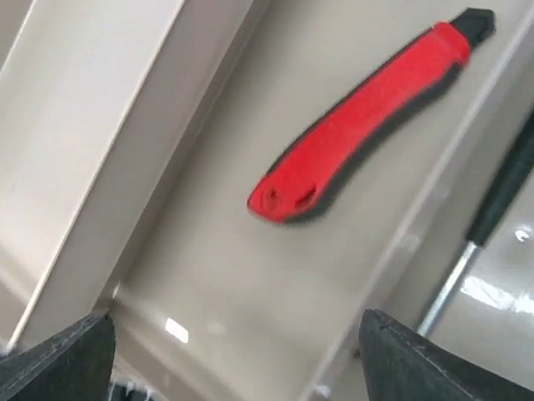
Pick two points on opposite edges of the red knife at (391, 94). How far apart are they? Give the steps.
Actual span ≈ 15.3 cm
Edges: (267, 218), (477, 9)
Span in the image = √((477 − 267)² + (218 − 9)²) = 296 px
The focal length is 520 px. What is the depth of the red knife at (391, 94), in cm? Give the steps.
Distance = focal length × actual span ÷ span in the image = 520 × 15.3 ÷ 296 = 26.9 cm
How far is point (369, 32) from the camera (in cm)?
29.1
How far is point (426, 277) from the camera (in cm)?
38.0
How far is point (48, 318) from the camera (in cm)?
26.1
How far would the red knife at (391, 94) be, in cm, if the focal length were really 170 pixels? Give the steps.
Distance = focal length × actual span ÷ span in the image = 170 × 15.3 ÷ 296 = 8.8 cm
